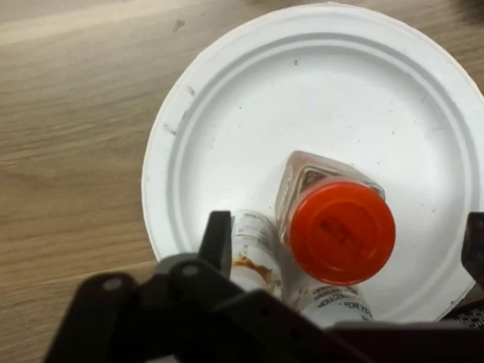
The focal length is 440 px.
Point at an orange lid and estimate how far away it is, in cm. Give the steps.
Location: (343, 221)
Edges: (292, 218), (392, 247)
Size in pixels = sqrt((392 - 292)**2 + (247 - 218)**2) = 104 px
True size ~ 4.3 cm
Depth = focal length * true size / size in pixels = 440 * 4.3 / 104 = 18.2 cm
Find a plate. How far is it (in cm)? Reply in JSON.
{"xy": [324, 80], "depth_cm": 27.2}
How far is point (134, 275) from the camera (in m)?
0.290
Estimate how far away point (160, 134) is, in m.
0.258
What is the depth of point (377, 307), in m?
0.285
